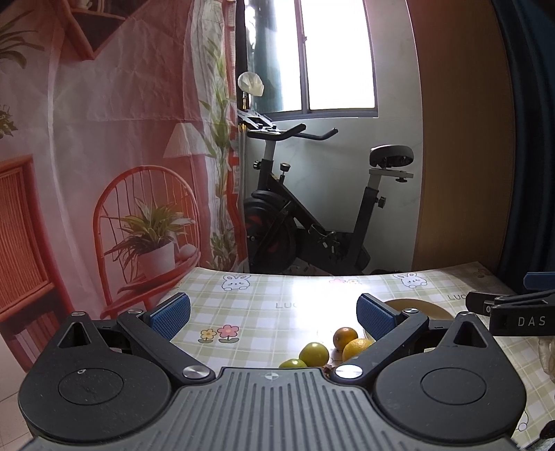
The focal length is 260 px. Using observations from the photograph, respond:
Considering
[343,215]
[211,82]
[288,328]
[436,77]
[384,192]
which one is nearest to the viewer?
[288,328]

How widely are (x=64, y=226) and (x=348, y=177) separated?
136.8cm

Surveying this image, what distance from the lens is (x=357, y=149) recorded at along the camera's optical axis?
1341 mm

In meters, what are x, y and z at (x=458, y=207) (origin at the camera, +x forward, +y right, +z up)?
(0.643, 0.564, 0.081)

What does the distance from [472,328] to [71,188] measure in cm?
68.8

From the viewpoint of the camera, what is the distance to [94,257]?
54.6 cm

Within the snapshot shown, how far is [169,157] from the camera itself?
759 mm

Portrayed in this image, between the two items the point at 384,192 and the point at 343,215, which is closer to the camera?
the point at 384,192

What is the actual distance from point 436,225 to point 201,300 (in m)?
0.710

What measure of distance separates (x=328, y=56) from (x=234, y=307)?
5.265 ft

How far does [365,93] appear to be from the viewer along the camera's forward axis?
4.426 feet

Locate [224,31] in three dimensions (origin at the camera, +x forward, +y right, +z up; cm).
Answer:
(98.3, -23.6, 99.7)

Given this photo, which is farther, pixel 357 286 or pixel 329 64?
pixel 329 64

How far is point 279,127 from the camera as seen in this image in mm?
1508

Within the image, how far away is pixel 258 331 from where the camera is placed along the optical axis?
0.474m

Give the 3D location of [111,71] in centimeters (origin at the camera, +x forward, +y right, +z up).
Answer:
(50.9, -44.4, 44.8)

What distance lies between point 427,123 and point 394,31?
3.052ft

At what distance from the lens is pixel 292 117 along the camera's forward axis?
1.548m

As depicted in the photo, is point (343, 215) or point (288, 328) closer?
point (288, 328)

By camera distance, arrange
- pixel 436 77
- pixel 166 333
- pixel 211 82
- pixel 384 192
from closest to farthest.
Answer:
1. pixel 166 333
2. pixel 436 77
3. pixel 211 82
4. pixel 384 192

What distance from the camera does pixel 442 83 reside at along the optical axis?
552 mm

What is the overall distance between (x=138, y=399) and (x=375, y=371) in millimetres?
62

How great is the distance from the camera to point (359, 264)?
4.132 feet
